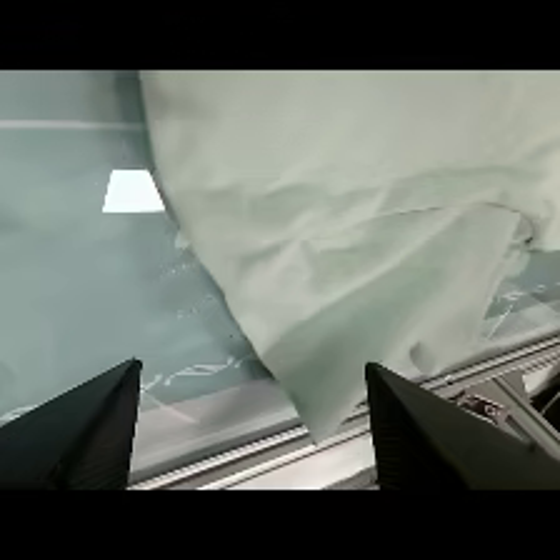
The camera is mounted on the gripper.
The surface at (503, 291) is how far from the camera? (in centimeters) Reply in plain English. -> From where the picture was taken, the surface at (503, 291) is about 38.9 centimeters away.
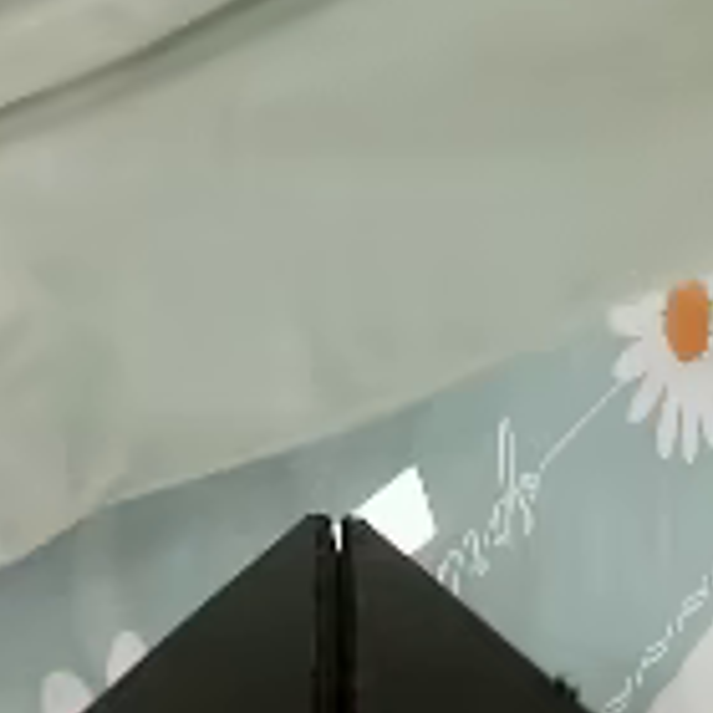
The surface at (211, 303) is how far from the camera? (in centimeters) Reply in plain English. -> From where the picture was taken, the surface at (211, 303) is about 34.5 centimeters away.
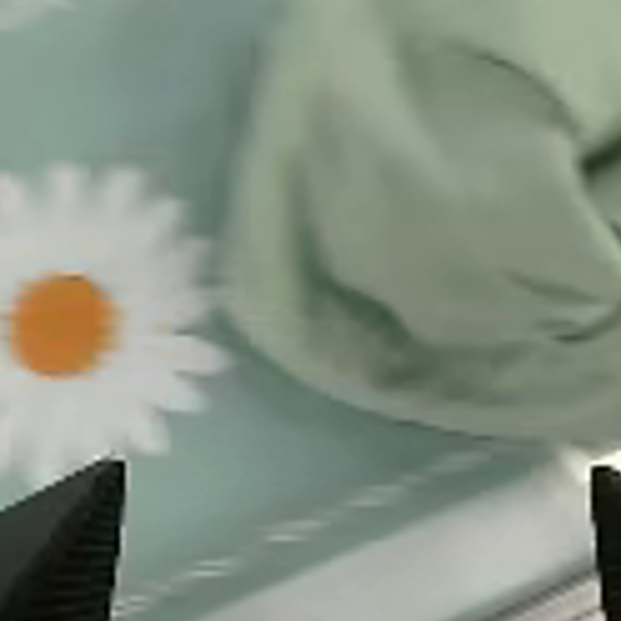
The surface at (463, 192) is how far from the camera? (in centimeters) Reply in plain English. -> From where the picture was taken, the surface at (463, 192) is about 46.4 centimeters away.
